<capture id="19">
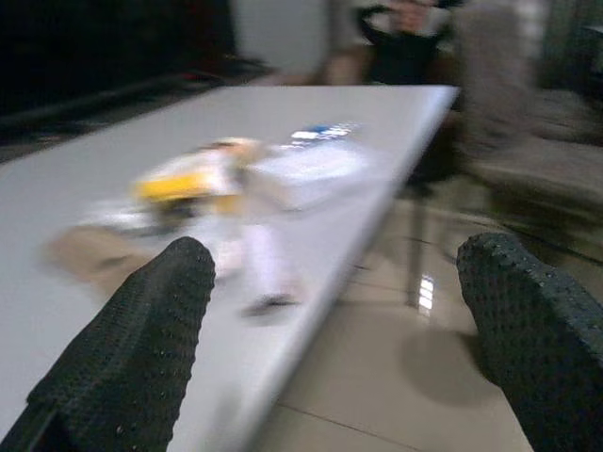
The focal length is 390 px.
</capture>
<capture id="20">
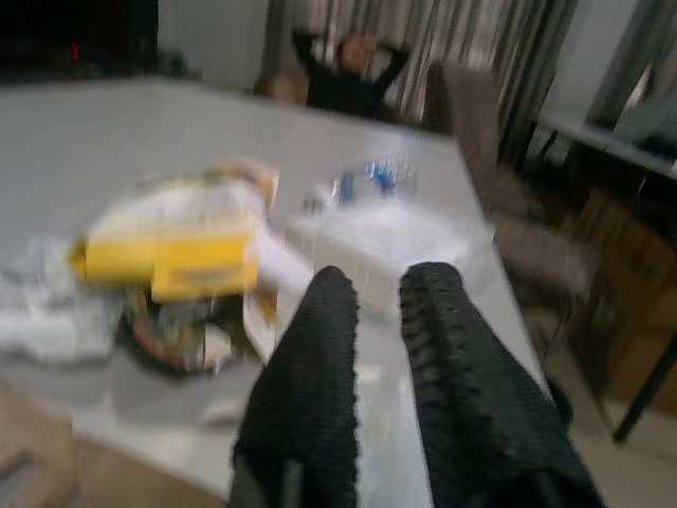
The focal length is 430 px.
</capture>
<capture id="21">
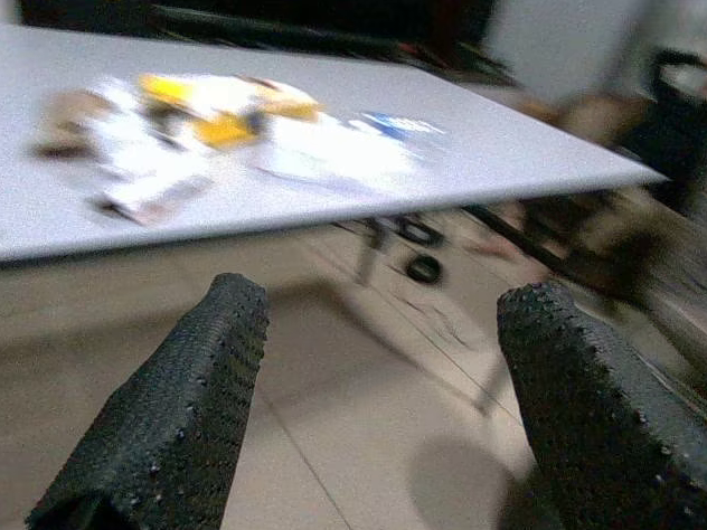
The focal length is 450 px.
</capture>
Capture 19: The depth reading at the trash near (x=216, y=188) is 0.407 meters.
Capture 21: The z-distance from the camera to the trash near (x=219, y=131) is 0.461 meters.
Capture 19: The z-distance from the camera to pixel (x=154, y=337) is 0.068 meters.
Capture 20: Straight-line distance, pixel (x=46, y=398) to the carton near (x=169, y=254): 0.068 meters.
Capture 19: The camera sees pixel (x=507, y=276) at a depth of 0.079 meters.
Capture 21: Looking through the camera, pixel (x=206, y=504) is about 0.067 meters away.
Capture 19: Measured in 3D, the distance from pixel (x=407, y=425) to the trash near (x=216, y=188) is 0.762 meters.
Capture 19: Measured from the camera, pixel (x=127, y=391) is 0.060 meters away.
